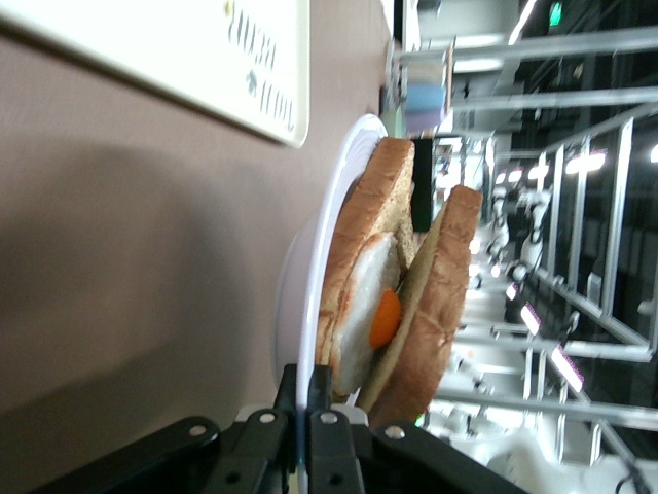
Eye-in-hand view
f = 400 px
The distance from the camera to the point at <250, 110> exceeds that to the plate at <295, 278> by 5.4 inches.
The point at <339, 475> and the plate at <295, 278> are 3.6 inches apart.
As the crow flies, the point at <250, 110> to the fried egg at <367, 313> is 7.6 inches.
From the camera's viewpoint, the farther of the fried egg at <367, 313> and the point at <339, 475> is the fried egg at <367, 313>.
